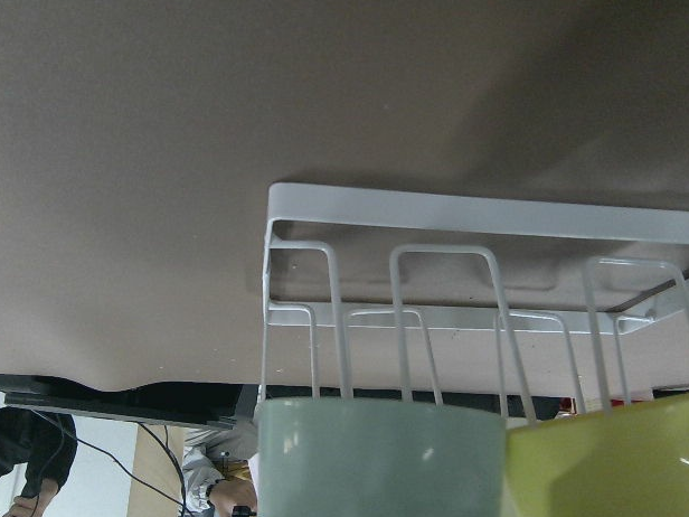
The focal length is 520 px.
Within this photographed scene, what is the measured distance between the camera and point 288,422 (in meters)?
0.139

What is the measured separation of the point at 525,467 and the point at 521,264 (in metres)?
0.118

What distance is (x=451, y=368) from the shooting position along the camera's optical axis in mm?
489

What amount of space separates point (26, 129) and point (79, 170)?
0.076ft

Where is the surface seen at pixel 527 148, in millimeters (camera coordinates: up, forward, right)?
(35, 165, 58)

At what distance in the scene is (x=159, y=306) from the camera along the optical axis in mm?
304

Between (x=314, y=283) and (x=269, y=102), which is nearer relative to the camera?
(x=269, y=102)

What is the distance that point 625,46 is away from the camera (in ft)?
0.416

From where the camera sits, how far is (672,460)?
13.5cm

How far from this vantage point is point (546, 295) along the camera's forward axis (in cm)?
29.4

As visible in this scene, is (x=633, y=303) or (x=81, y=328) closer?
(x=633, y=303)

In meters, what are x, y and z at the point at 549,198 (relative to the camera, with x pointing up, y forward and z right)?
(0.022, 0.195, 0.077)

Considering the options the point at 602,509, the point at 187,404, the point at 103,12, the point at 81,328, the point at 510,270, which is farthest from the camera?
the point at 187,404

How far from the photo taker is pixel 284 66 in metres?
0.132

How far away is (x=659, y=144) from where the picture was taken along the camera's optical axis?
16.4 centimetres

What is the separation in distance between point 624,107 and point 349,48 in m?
0.082

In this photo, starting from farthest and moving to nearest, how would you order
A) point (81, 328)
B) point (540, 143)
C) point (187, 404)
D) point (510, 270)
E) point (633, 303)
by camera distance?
point (187, 404) > point (81, 328) > point (633, 303) > point (510, 270) > point (540, 143)

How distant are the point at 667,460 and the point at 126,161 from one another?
180 mm

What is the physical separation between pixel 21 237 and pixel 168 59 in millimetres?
135

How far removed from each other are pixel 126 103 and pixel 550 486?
0.161 metres

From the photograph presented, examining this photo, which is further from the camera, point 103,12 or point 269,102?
point 269,102

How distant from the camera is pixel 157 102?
14.4 centimetres

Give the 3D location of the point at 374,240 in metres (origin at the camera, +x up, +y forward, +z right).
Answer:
(0.008, 0.224, 0.013)
